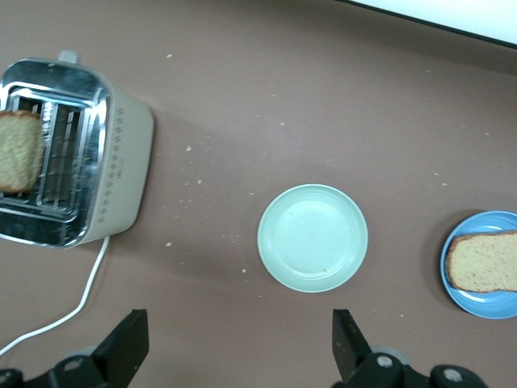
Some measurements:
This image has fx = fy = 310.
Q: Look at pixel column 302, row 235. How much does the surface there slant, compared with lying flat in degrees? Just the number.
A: 1
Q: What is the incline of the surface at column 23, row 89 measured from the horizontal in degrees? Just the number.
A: 6
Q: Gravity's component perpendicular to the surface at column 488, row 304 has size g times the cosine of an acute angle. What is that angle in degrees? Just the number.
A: 17
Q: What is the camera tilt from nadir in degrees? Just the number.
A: 2
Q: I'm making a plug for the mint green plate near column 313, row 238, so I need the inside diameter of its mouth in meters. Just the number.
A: 0.19
